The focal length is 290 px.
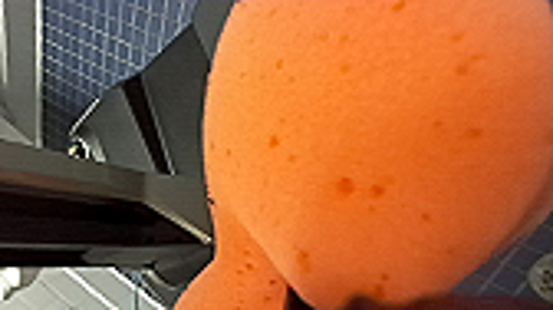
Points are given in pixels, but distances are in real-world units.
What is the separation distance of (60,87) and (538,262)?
4.706ft

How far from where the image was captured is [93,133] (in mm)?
568

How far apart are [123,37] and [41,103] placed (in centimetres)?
53.0

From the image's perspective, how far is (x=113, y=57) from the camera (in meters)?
0.875

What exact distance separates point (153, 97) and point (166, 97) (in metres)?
0.037

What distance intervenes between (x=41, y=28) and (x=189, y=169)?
2.991ft

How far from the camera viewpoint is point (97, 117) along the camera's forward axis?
0.553 meters

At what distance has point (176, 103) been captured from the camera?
0.503m

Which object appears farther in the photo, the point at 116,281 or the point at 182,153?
the point at 116,281

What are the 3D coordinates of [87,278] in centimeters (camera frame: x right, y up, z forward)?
(-67.7, -45.2, 106.6)

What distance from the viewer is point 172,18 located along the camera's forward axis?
748mm

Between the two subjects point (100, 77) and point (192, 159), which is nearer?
point (192, 159)

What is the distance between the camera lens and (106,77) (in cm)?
91.1

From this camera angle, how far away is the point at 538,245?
22.39 inches

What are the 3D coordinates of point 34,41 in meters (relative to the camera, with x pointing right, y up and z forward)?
(-0.806, 0.400, 0.981)

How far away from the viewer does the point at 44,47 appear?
99.6 cm
